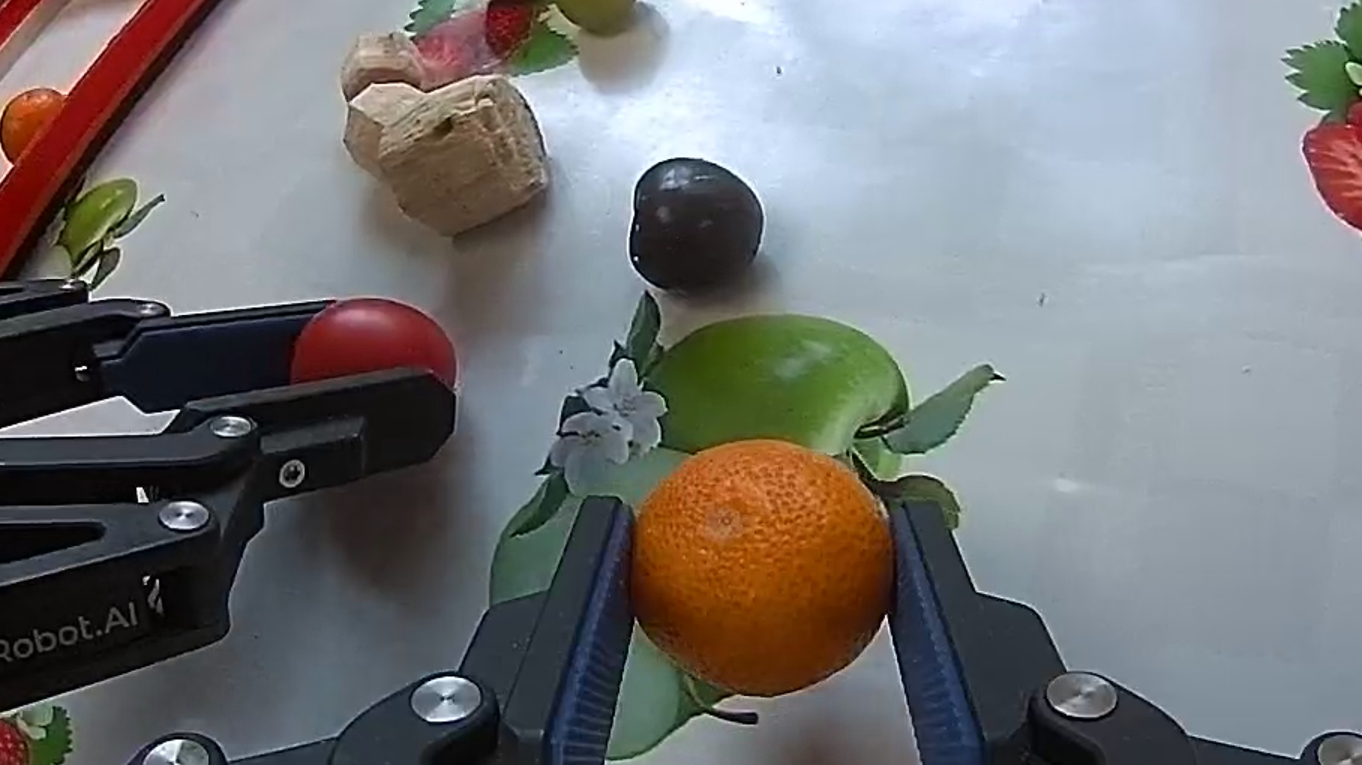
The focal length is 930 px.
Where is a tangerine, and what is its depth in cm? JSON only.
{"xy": [759, 549], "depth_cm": 10.5}
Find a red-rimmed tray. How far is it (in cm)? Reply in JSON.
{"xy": [101, 14], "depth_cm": 38.7}
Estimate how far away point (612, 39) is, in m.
0.250
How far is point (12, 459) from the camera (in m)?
0.096
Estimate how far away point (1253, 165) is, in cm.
17.6
